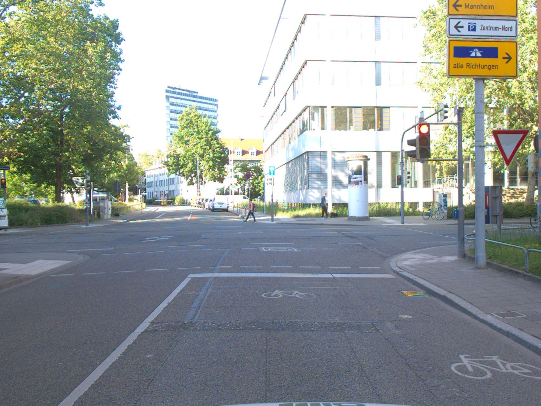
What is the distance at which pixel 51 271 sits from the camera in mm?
13363

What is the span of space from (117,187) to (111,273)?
3977cm

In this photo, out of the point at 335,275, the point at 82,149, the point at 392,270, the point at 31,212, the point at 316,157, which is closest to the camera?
the point at 335,275

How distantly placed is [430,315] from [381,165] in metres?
41.0

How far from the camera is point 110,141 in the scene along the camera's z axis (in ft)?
147

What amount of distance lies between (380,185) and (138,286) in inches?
1549

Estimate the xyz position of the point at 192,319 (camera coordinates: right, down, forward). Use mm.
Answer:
(-1010, 1443, 7139)

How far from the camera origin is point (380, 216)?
3960cm

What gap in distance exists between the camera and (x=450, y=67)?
10.7 m

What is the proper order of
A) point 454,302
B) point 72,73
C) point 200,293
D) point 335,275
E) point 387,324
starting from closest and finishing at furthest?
point 387,324
point 454,302
point 200,293
point 335,275
point 72,73

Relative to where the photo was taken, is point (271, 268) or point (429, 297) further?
point (271, 268)

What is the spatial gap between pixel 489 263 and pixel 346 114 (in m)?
41.9

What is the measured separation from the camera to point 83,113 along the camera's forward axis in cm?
3986

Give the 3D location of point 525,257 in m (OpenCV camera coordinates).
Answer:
(5.02, 1.03, 10.55)

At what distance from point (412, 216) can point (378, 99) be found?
12975 mm

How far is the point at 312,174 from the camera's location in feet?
154

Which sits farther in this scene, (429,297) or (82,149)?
(82,149)

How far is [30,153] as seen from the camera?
44.4 metres

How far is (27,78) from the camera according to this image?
30.4m

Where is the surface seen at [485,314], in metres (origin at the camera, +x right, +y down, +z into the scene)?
(2.95, 1.46, 7.40)

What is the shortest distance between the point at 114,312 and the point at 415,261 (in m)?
7.95

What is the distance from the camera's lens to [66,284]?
36.5ft
